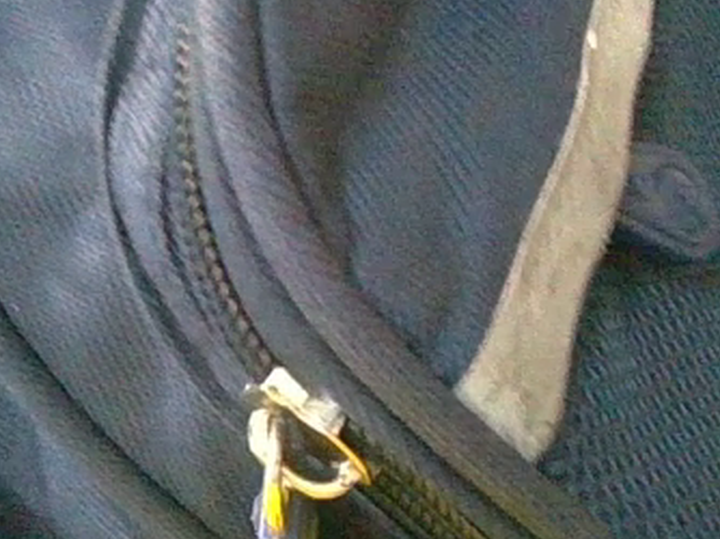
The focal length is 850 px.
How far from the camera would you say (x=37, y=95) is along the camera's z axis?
0.096 metres

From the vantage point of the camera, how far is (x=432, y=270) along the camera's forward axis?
0.088 meters

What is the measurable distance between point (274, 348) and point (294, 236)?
0.011 metres

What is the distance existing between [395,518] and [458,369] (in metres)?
0.016

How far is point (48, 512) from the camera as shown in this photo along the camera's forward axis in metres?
0.104

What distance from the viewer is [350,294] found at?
81 mm

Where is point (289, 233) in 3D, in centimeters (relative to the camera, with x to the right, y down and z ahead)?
(-0.7, -0.3, 8.1)

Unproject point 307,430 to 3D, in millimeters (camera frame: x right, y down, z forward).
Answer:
(-5, 16, 82)

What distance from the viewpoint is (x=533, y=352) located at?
9.1 centimetres

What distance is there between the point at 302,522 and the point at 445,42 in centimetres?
5.5

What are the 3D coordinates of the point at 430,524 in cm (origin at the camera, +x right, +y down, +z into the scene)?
(0.7, 2.5, 8.5)

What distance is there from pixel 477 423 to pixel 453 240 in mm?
19

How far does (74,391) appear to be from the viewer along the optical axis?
94mm

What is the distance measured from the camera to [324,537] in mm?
88

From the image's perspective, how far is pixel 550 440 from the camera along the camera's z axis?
0.300 feet

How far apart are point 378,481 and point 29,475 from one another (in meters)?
0.048

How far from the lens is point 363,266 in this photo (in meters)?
0.085
